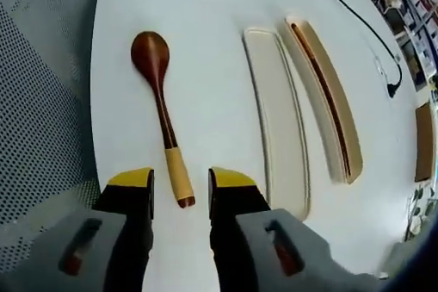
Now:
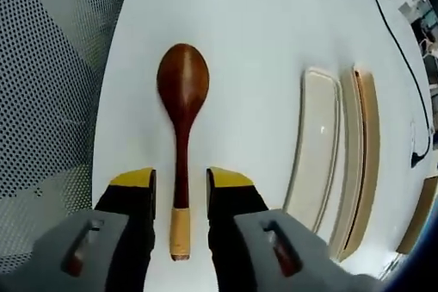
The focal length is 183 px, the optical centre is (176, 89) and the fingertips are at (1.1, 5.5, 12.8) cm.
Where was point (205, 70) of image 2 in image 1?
[165, 44]
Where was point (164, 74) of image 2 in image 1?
[136, 49]
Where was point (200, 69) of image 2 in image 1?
[161, 44]
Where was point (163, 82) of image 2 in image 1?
[136, 56]
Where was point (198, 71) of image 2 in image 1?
[160, 46]
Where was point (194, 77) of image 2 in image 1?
[158, 48]
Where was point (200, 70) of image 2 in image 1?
[161, 45]
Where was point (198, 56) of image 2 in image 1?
[158, 36]
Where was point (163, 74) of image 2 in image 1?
[136, 49]
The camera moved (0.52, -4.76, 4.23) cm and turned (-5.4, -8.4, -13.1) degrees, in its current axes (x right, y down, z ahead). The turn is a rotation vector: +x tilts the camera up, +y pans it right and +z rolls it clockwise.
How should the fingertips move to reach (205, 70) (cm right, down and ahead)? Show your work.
Same point in image 1: (165, 44)
Lens distortion: small
Without the rotation = (165, 44) rotated by (5.4, 8.4, 13.1) degrees = (205, 27)
Disparity in y = 27 - 70 = -43 px
Pixels from centre = 27 - 89 = -62 px
Depth = (focal length · move down - pixels from centre · move ahead) / disparity = (183 · (-4.76) - (-62) · 4.23) / (-43) = (-871.08 - (-262.26)) / (-43) = -608.82 / (-43) = 14.2 cm
Right of the camera = (x - centre x) · depth / focal length = (205 - 176) · 14.2 / 183 = 2.3 cm
Down from the camera = (y - centre y) · depth / focal length = (70 - 89) · 14.2 / 183 = -1.5 cm
Offset = (right, down, depth) - fingertips = (2.3, -1.5, 14.2) - (1.1, 5.5, 12.8) = (1.2, -7.0, 1.4) cm
Between the fingers? no
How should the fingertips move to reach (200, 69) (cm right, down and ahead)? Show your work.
Same point in image 1: (161, 44)
Lens distortion: small
Without the rotation = (161, 44) rotated by (5.4, 8.4, 13.1) degrees = (201, 26)
Disparity in y = 26 - 69 = -43 px
Pixels from centre = 26 - 89 = -63 px
Depth = (focal length · move down - pixels from centre · move ahead) / disparity = (183 · (-4.76) - (-63) · 4.23) / (-43) = (-871.08 - (-266.49)) / (-43) = -604.59 / (-43) = 14.1 cm
Right of the camera = (x - centre x) · depth / focal length = (200 - 176) · 14.1 / 183 = 1.8 cm
Down from the camera = (y - centre y) · depth / focal length = (69 - 89) · 14.1 / 183 = -1.5 cm
Offset = (right, down, depth) - fingertips = (1.8, -1.5, 14.1) - (1.1, 5.5, 12.8) = (0.7, -7.0, 1.3) cm
Between the fingers? no
